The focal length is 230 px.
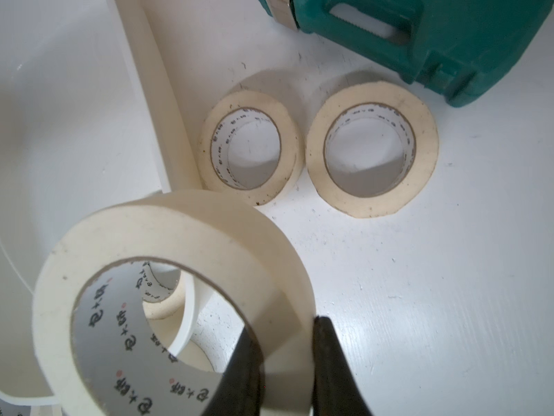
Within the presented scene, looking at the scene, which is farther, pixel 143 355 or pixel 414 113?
pixel 414 113

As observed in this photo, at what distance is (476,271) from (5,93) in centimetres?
66.9

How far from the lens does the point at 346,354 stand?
258 millimetres

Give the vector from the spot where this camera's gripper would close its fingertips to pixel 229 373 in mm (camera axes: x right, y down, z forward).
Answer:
(-16, -5, -28)

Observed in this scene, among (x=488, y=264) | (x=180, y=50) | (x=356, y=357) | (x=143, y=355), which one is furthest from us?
(x=180, y=50)

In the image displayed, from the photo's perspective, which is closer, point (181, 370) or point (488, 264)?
point (181, 370)

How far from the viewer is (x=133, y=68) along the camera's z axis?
207 mm

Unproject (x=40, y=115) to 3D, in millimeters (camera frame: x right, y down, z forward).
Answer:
(-364, -133, 362)

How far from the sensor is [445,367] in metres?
0.234

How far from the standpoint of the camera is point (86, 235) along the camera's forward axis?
0.276 feet

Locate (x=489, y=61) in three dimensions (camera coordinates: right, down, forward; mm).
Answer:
(161, -104, 171)

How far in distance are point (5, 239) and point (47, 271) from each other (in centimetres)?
40.7

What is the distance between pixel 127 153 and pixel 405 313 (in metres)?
0.390

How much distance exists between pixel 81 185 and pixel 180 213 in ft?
1.224

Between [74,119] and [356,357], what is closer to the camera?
[356,357]

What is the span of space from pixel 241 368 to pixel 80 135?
0.415m

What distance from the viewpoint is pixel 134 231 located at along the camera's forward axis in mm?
80

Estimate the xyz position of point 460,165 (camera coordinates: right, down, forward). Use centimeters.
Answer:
(18.0, -3.9, 22.4)

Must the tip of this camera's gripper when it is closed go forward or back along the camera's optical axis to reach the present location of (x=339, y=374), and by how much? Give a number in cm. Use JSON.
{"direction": "back", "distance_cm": 3.0}

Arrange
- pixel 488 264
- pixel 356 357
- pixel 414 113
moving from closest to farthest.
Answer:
1. pixel 414 113
2. pixel 488 264
3. pixel 356 357

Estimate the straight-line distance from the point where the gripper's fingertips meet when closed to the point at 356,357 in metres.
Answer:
0.208

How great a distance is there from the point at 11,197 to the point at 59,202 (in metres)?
0.090

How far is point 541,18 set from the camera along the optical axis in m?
0.164

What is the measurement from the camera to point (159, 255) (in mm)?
80

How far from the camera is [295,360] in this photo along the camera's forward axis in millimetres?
78

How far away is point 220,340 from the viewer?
297 millimetres

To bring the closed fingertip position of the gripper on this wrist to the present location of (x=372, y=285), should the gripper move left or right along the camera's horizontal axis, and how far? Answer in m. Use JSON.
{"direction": "right", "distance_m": 0.100}
